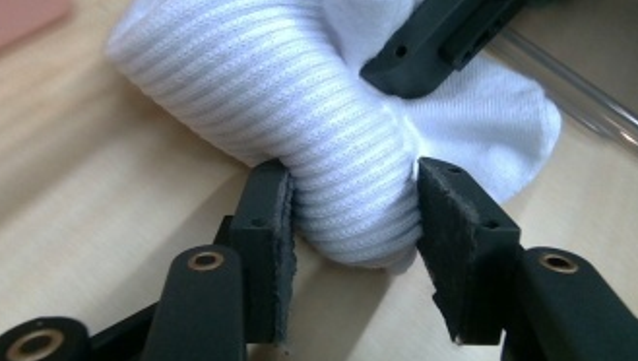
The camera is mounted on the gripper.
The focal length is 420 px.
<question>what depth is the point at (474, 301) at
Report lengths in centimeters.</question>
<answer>7.2 centimeters.</answer>
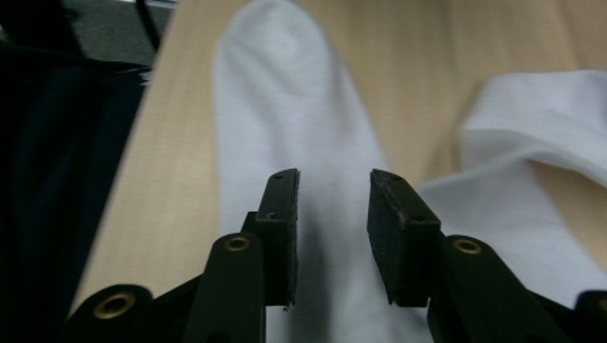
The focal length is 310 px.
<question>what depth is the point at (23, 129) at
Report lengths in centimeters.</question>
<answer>17.7 centimeters.</answer>
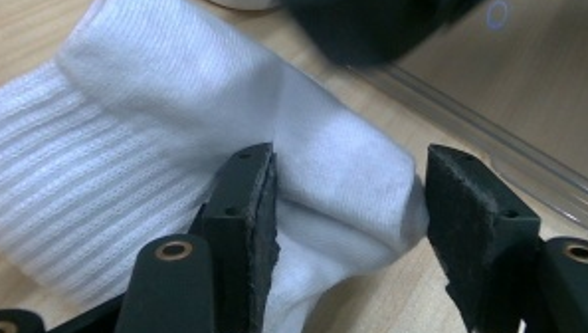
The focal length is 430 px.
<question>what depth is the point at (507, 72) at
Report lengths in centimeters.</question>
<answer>18.1 centimeters.</answer>
